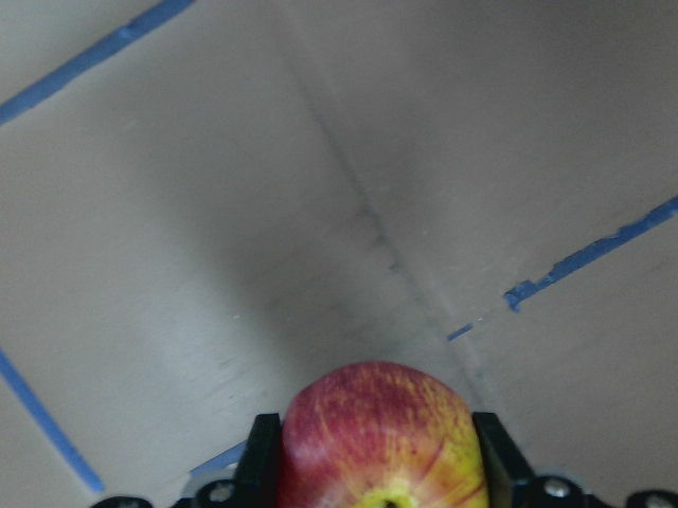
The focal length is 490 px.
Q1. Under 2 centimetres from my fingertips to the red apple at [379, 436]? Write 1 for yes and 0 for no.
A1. 0

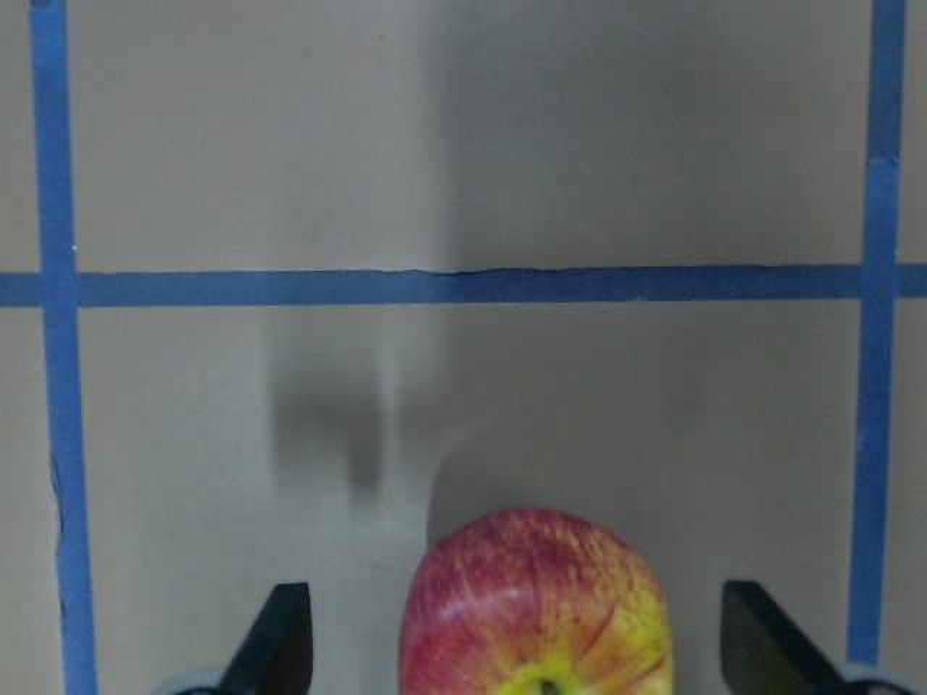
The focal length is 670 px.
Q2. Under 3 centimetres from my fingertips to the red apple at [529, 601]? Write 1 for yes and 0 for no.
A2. 1

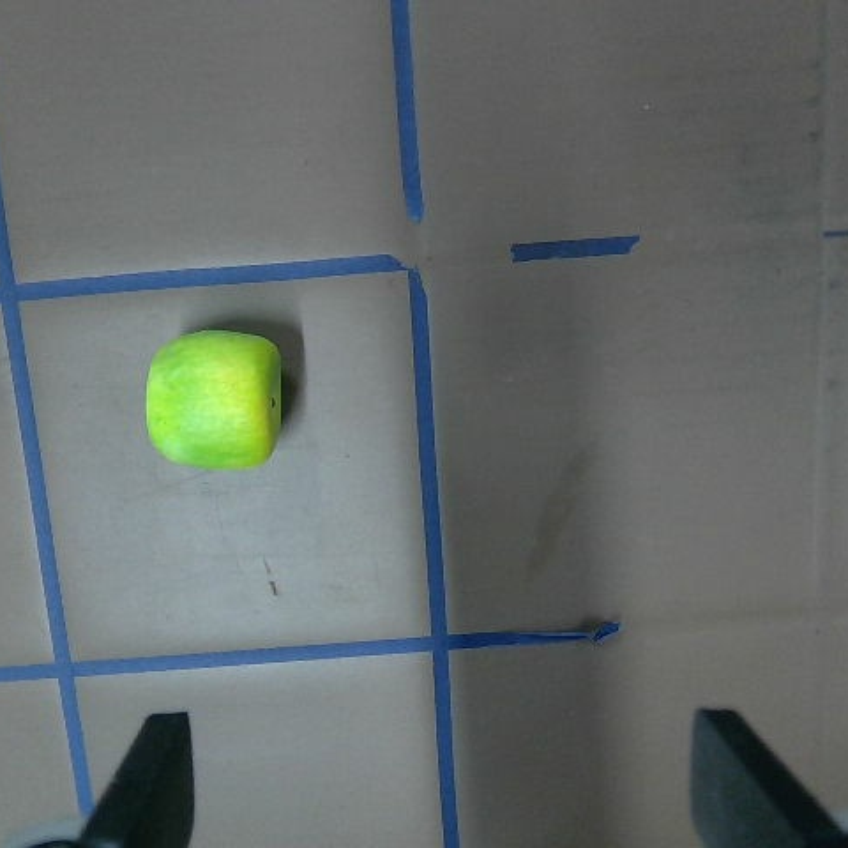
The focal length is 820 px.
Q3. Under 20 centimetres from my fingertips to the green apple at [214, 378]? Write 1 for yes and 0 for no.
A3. 0

